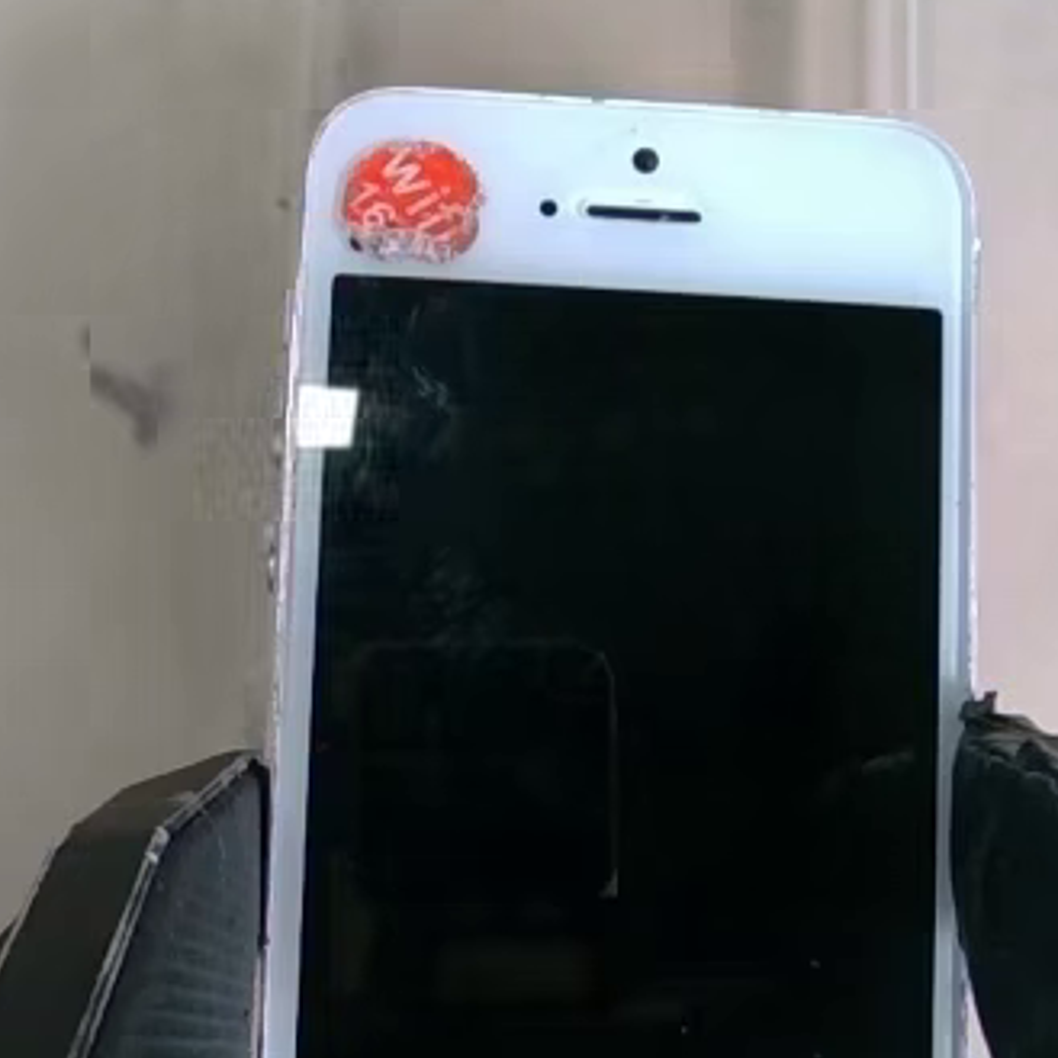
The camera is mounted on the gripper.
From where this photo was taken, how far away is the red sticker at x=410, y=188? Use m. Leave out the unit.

0.102

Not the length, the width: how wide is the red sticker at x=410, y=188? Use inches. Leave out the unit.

0.5

